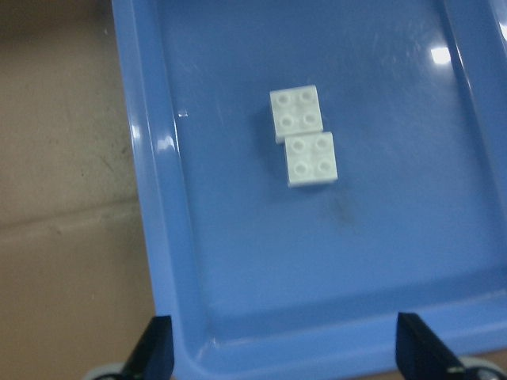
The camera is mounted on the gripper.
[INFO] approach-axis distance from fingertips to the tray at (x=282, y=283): 9.2 centimetres
